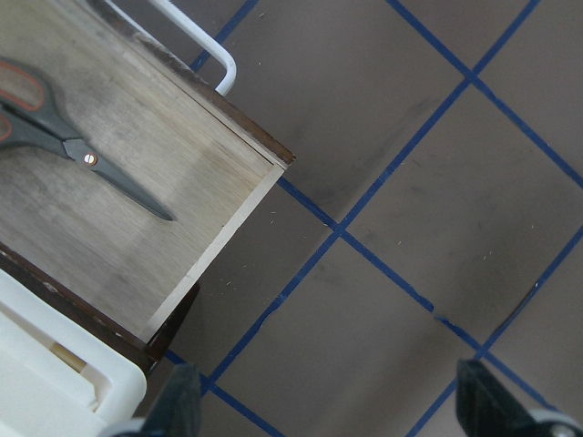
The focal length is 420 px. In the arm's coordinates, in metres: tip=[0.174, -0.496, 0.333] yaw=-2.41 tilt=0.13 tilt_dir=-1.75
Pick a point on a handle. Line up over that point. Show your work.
Handle: at (25, 91)
Where the gripper would land: (276, 263)
Offset right in the image ≈ -0.208 m
Offset up in the image ≈ 0.164 m
Image right, in the arm's axes = (cos(yaw), sin(yaw)) = (cos(-2.41), sin(-2.41)) = (-0.744, -0.668)
Image up, in the arm's axes = (-sin(yaw), cos(yaw)) = (0.668, -0.744)
Move = offset right * image right + offset up * image up = -0.208 * (-0.744, -0.668) + 0.164 * (0.668, -0.744) = (0.264, 0.017) m
New position = tip + move = (0.174, -0.496) + (0.264, 0.017) = (0.438, -0.479) m
Length of the move = sqrt(0.264^2 + 0.017^2) = 0.265 m
Lined up to begin with (within 0.02 m)? 0.265 >= 0.02, so no
